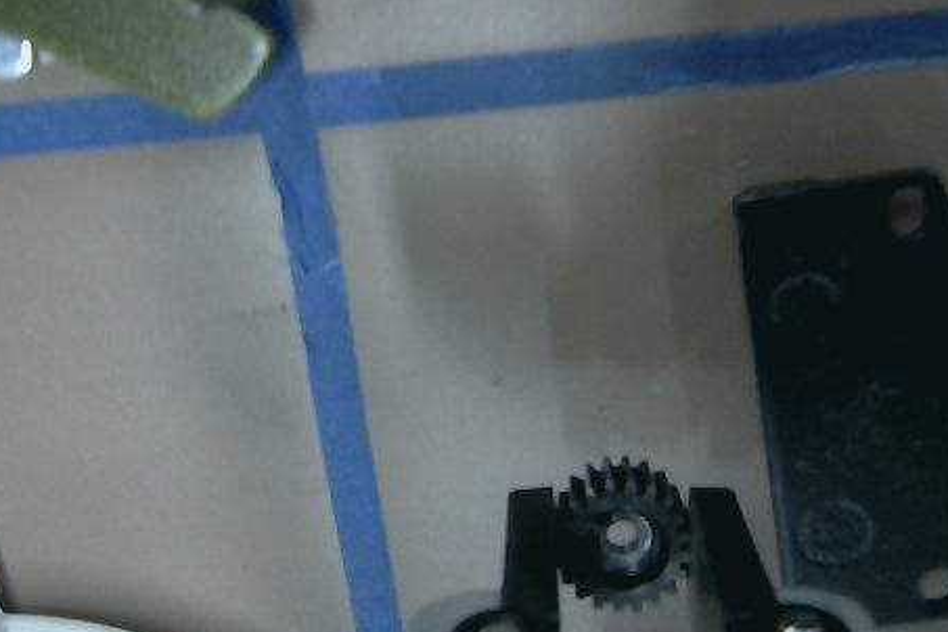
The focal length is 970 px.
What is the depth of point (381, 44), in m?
0.171
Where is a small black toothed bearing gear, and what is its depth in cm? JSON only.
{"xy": [626, 540], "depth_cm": 14.2}
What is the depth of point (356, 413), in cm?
19.1
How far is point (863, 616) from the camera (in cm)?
18.4
